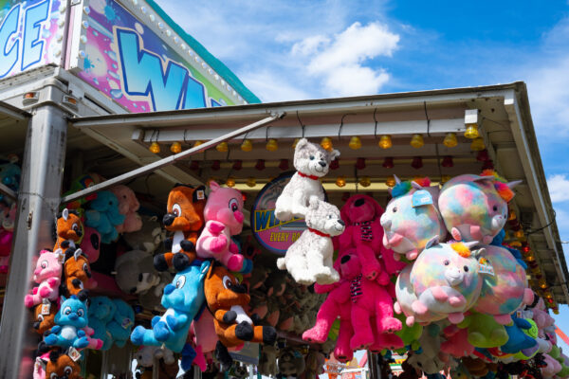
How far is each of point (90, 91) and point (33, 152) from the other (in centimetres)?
100

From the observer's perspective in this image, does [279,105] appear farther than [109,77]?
No

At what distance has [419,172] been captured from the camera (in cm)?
560

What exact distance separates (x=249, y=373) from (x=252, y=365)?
3.87 feet

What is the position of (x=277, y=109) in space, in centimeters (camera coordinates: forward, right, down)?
(455, -6, -65)

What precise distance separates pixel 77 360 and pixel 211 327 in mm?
1166

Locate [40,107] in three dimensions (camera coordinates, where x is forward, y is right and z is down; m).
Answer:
(5.30, -2.32, -0.78)

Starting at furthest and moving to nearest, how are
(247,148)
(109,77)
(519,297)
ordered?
(109,77) → (247,148) → (519,297)

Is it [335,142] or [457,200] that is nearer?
[457,200]

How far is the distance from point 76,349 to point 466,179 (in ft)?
11.2

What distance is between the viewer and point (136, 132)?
521cm

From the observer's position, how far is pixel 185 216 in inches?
182

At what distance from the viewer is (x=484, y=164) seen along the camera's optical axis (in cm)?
471

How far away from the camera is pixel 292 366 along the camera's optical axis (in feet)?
30.9

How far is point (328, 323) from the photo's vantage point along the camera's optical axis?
14.4ft

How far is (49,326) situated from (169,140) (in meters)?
1.87

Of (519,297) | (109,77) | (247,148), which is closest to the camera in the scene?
(519,297)

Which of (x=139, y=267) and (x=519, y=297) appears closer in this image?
(x=519, y=297)

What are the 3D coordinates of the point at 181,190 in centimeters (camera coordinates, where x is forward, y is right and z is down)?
(477, -88, 1)

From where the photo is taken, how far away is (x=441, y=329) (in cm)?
520

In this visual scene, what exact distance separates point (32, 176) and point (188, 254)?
173cm

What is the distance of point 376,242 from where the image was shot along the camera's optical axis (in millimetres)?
4609

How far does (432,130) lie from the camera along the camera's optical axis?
4258 mm
